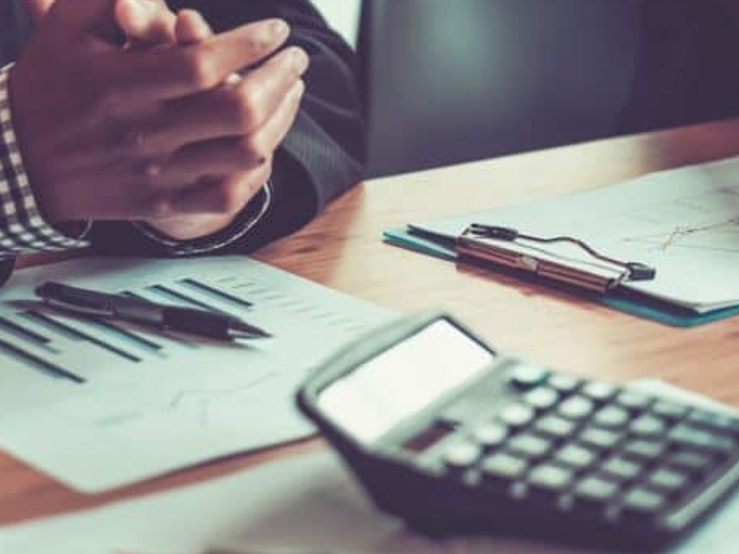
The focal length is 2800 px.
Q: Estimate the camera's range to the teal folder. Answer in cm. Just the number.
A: 109.8
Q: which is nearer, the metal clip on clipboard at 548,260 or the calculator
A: calculator
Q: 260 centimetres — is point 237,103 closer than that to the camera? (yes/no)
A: yes
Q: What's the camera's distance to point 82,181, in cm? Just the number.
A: 107.7
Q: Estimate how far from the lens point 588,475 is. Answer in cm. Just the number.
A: 89.6
